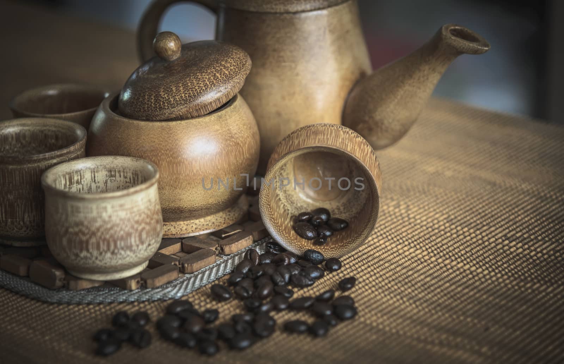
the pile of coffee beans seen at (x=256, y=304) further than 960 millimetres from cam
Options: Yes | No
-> No
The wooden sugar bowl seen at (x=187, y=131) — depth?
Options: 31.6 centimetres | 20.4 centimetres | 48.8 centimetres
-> 48.8 centimetres
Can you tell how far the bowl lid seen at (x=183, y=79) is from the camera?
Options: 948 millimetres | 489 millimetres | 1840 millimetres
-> 489 millimetres
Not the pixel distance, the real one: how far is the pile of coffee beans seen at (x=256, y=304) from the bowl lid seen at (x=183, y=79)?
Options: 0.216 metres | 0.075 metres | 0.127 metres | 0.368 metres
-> 0.127 metres
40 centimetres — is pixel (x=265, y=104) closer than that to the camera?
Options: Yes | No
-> No
